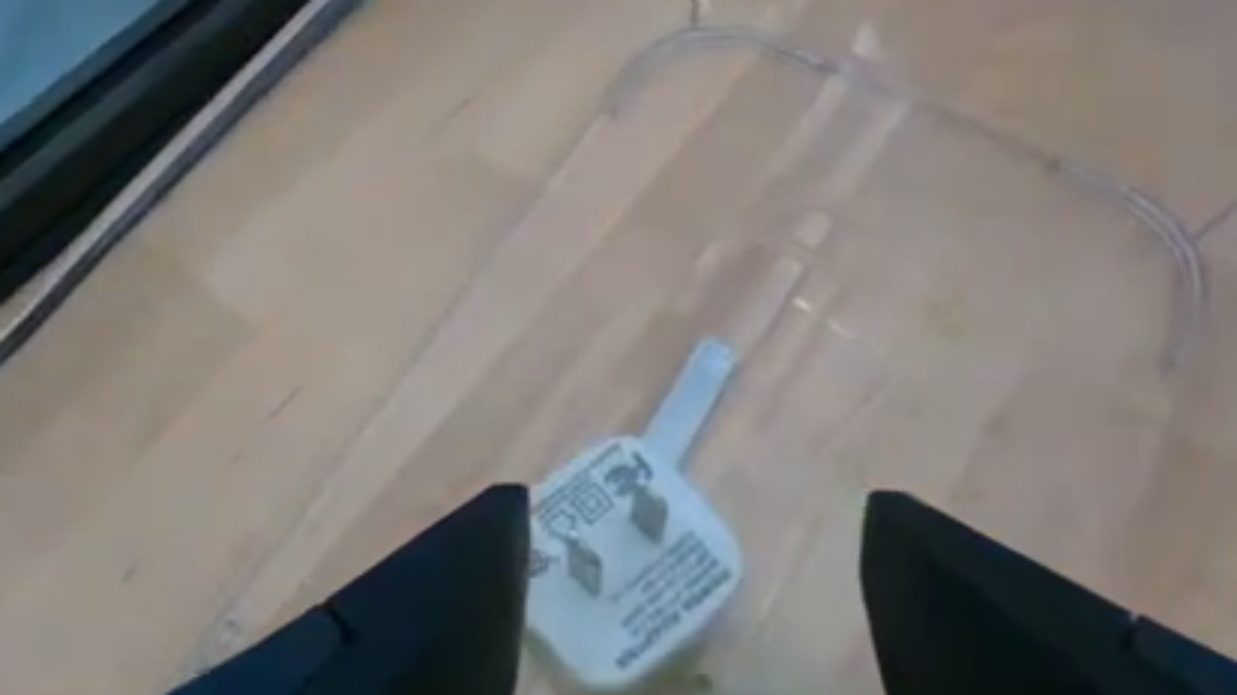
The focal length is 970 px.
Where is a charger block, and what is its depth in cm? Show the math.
Location: (636, 570)
Edges: (546, 480), (684, 645)
Apparent size = √((684 - 546)² + (645 - 480)²) = 215 px
Real size ≈ 3.4 cm
Distance = focal length × real size / apparent size = 970 × 3.4 / 215 = 15.3 cm
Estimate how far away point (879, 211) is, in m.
0.23
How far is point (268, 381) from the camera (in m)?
0.21
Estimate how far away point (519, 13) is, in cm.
26.0
